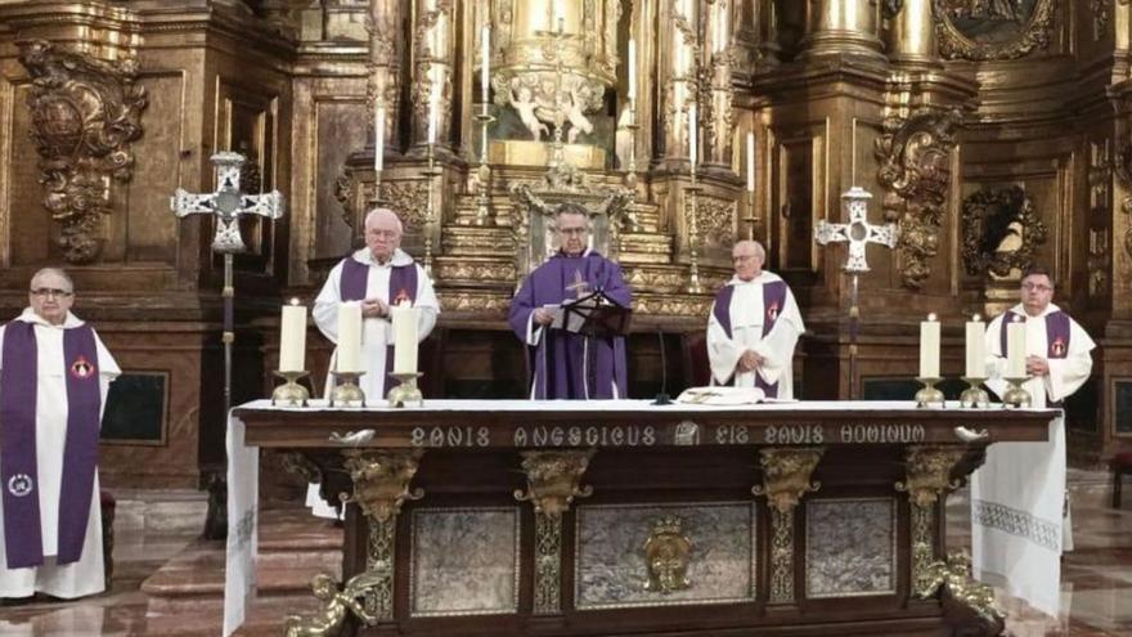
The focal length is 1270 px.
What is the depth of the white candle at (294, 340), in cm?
459.8
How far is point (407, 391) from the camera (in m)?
4.605
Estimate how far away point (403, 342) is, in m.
4.598
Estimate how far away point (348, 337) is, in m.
4.570
